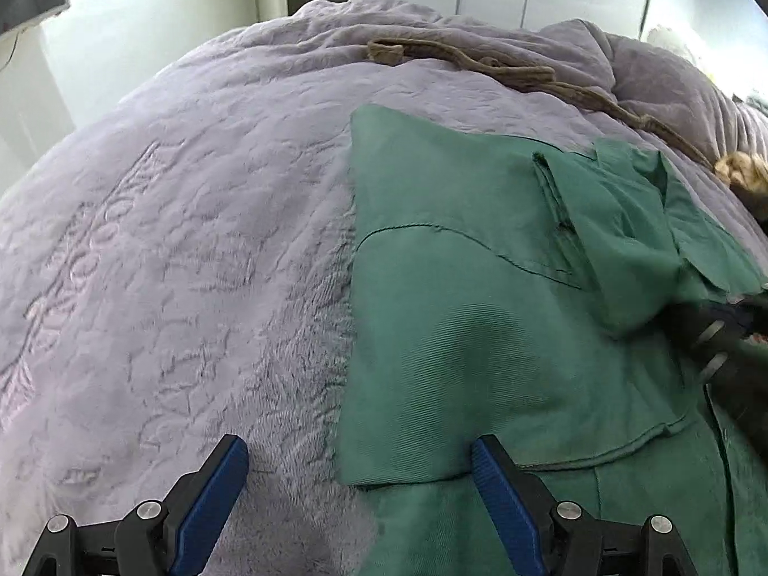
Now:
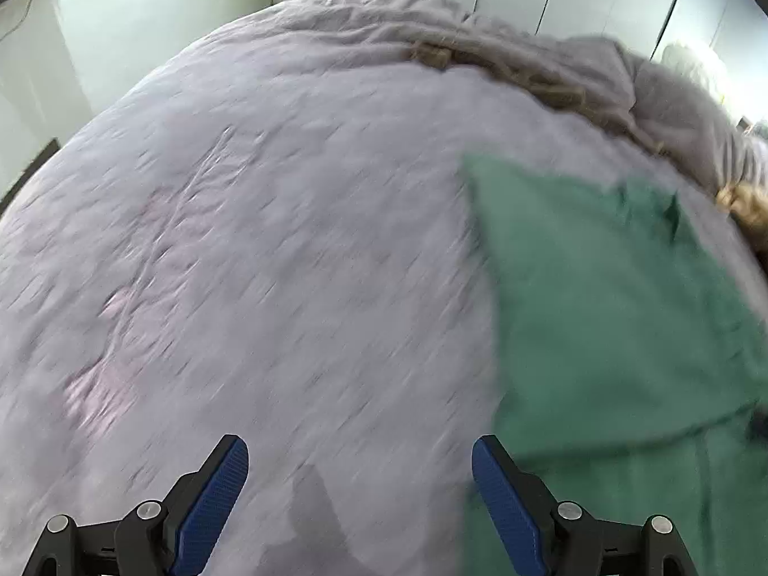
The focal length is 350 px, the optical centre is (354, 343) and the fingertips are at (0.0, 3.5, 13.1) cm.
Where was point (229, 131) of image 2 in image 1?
[156, 143]
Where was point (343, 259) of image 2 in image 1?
[217, 246]
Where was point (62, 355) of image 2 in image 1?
out of view
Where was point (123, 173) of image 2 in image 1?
[60, 192]
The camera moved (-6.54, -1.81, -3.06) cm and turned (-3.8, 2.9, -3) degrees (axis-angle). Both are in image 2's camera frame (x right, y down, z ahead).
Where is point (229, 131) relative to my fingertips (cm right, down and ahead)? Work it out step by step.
Same point in image 1: (156, 143)
Lens distortion: too large to triangulate
Estimated depth ≈ 23.3 cm
Right of the camera ≈ -10.2 cm
Down from the camera ≈ -17.2 cm
From the fingertips = (right, down, depth) - fingertips = (-10.2, -17.2, 23.3) - (0.0, 3.5, 13.1) = (-10.2, -20.7, 10.2) cm
Between the fingers? no
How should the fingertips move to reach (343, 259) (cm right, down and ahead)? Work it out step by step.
Same point in image 1: (217, 246)
Lens distortion: small
Corrected for the turn = (217, 246) rotated by (3.8, -2.9, 3) degrees = (199, 210)
Disparity in x = 199 - 343 = -144 px
Pixels from centre = 199 - 354 = -155 px
Depth = (focal length * move right - pixels from centre * move ahead) / disparity = (350 * (-6.54) - (-155) * (-3.06)) / (-144) = (-2289 - 474.3) / (-144) = -2763.3 / (-144) = 19.2 cm
Right of the camera = (x - centre x) * depth / focal length = (343 - 354) * 19.2 / 350 = -0.6 cm
Down from the camera = (y - centre y) * depth / focal length = (259 - 343) * 19.2 / 350 = -4.6 cm
From the fingertips = (right, down, depth) - fingertips = (-0.6, -4.6, 19.2) - (0.0, 3.5, 13.1) = (-0.6, -8.1, 6.1) cm
Between the fingers? no
